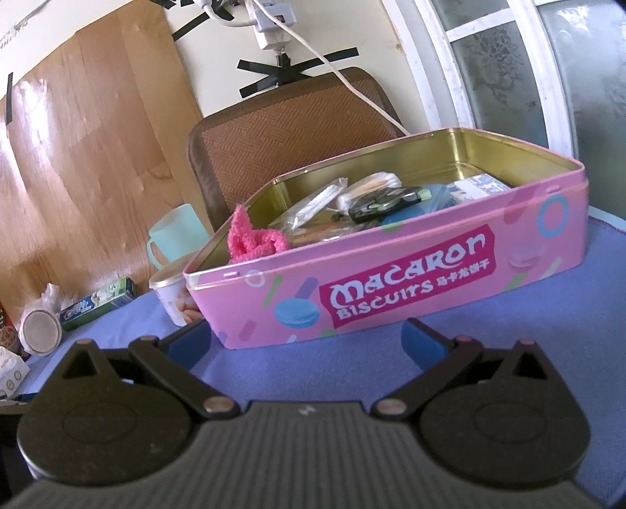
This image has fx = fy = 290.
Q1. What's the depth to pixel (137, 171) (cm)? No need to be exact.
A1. 41 centimeters

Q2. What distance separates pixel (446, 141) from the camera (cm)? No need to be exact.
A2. 36 centimeters

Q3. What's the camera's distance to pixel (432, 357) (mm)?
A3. 92 millimeters

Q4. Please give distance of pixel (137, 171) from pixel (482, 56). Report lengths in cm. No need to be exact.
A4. 62 centimeters

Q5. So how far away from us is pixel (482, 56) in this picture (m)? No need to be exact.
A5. 0.34 meters

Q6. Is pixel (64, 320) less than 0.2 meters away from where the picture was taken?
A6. No

